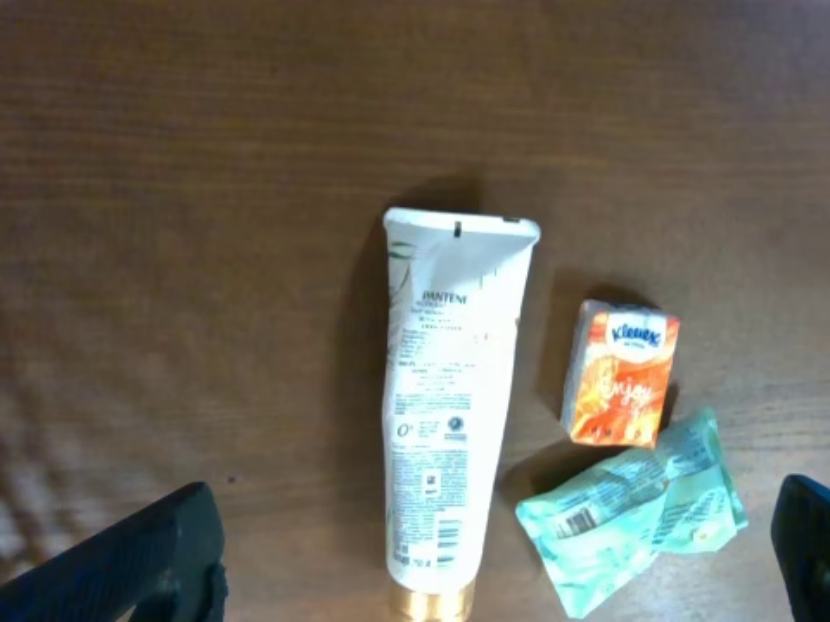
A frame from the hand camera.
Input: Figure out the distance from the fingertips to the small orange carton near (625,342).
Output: 21.0 cm.
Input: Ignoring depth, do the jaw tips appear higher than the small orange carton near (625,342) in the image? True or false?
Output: False.
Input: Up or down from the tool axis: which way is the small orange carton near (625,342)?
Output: Down.
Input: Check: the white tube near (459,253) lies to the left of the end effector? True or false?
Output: True.
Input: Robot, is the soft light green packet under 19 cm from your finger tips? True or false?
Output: False.
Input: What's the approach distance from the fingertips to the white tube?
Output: 17.8 cm.
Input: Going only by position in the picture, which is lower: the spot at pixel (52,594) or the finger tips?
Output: The spot at pixel (52,594).
